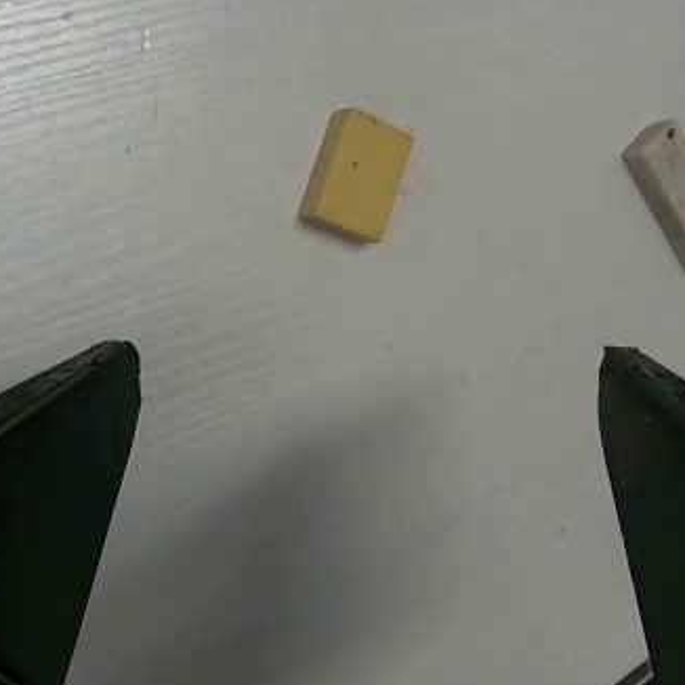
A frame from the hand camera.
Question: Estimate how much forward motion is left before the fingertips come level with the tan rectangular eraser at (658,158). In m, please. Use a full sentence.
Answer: To be level with the tan rectangular eraser at (658,158), the gripper must still advance 0.129 m.

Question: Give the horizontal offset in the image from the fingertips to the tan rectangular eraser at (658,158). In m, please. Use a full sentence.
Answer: Relative to the jaws, the side-to-side position of the tan rectangular eraser at (658,158) is 0.096 m to the right.

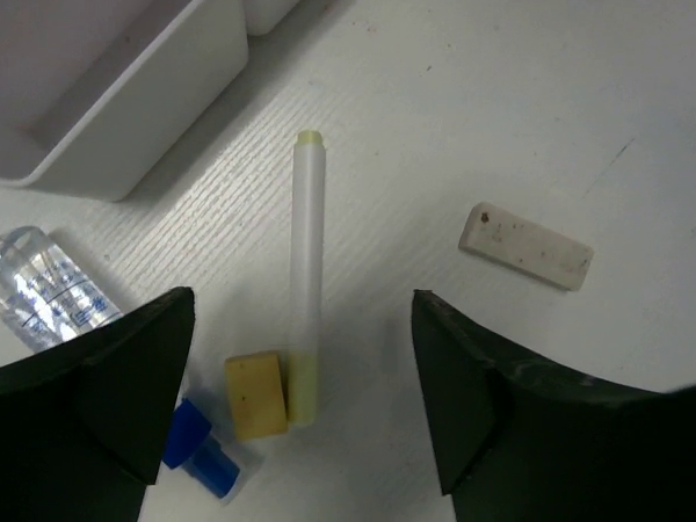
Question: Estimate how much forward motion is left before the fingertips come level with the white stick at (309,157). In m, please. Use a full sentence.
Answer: To be level with the white stick, the gripper must still advance 0.071 m.

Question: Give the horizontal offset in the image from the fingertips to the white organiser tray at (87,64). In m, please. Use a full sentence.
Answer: Relative to the jaws, the side-to-side position of the white organiser tray at (87,64) is 0.089 m to the left.

